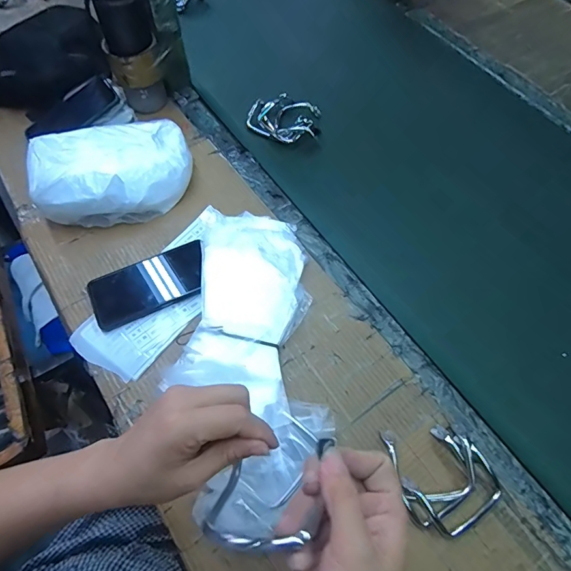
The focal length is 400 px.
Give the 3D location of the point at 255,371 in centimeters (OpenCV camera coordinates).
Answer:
(-3.5, 10.0, 46.9)

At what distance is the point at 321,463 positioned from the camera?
0.27 metres

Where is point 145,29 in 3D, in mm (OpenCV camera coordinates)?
(-215, -392, 616)

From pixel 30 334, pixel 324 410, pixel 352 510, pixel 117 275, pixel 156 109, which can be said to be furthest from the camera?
pixel 30 334

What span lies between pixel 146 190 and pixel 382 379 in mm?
410

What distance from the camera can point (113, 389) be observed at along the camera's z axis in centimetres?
48.5

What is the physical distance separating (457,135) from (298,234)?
1.107 feet

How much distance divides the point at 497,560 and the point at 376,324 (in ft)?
0.91

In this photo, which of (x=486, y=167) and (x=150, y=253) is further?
(x=486, y=167)

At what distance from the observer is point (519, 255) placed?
655mm

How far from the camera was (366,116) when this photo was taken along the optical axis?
666 millimetres

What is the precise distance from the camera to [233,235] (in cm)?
55.9

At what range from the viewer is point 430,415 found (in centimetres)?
47.9

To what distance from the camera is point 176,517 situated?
1.384ft

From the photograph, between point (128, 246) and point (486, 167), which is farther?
point (486, 167)

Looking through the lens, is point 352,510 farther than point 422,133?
No

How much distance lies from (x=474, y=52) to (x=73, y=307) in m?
0.87

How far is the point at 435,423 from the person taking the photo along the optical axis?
47.5cm

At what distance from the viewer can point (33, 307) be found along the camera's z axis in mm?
825

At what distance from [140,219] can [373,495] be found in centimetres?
48.4

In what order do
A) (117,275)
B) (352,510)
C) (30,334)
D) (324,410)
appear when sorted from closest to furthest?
(352,510), (324,410), (117,275), (30,334)

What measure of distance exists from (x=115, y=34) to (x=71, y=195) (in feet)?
0.86

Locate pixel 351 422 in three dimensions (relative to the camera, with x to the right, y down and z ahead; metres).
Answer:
(0.078, 0.161, 0.473)
